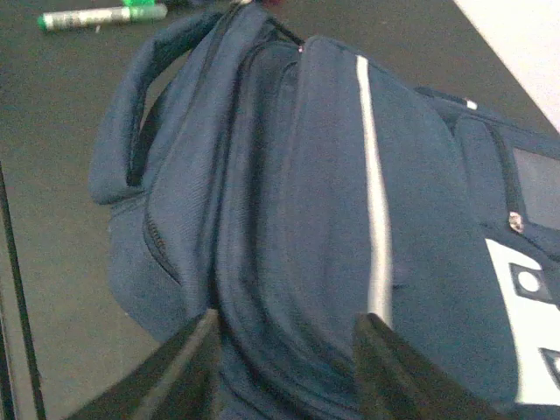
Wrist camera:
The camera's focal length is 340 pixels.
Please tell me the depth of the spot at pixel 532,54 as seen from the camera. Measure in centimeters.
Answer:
Roughly 53.9 cm
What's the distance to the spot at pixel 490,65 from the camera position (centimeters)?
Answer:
Roughly 54.9 cm
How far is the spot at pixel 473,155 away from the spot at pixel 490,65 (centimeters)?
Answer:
Roughly 34.1 cm
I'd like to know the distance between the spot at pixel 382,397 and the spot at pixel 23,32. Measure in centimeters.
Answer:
Roughly 45.7 cm
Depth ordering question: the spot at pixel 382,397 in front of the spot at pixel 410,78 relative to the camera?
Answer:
Yes
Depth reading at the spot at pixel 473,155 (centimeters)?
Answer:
Roughly 31.5 cm
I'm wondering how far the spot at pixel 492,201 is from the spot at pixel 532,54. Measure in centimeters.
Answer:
Roughly 40.5 cm
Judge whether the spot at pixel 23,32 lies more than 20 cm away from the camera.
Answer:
Yes
